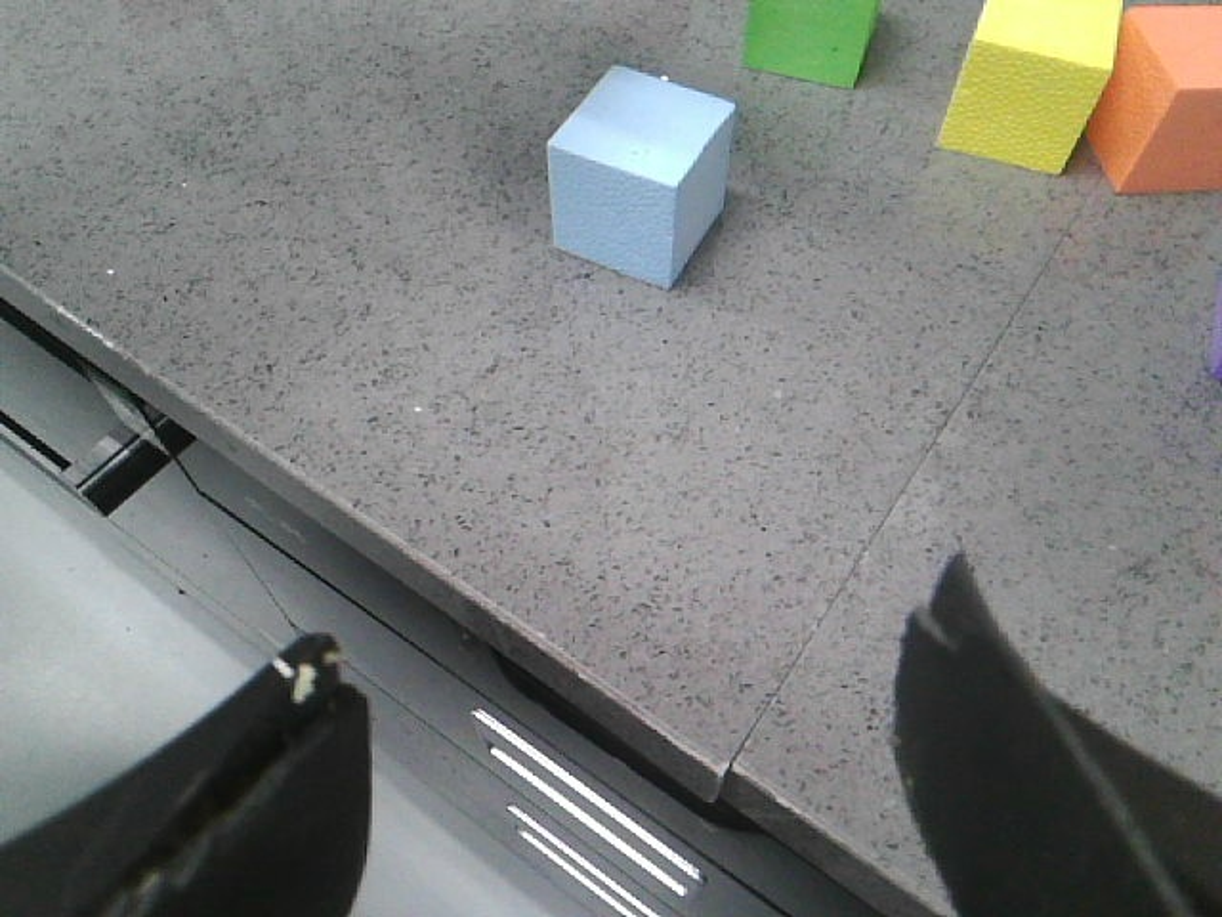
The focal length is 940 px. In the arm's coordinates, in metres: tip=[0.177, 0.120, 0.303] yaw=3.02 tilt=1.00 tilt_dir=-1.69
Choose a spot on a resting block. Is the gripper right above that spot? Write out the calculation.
Resting block: at (640, 172)
Spot straight below the gripper: below the image
Gap right in the image: about 0.009 m
Gap up in the image: about 0.263 m
Image right, in the arm's axes = (cos(yaw), sin(yaw)) = (cos(3.02), sin(3.02)) = (-0.993, 0.121)
Image up, in the arm's axes = (-sin(yaw), cos(yaw)) = (-0.121, -0.993)
Move = gap right * image right + gap up * image up = 0.009 * (-0.993, 0.121) + 0.263 * (-0.121, -0.993) = (-0.041, -0.260) m
New position = tip + move = (0.177, 0.120) + (-0.041, -0.260) = (0.136, -0.140) m
Distance to move = sqrt((-0.041)^2 + (-0.260)^2) = 0.263 m
Lined up (within 0.02 m)? 0.263 >= 0.02, so no
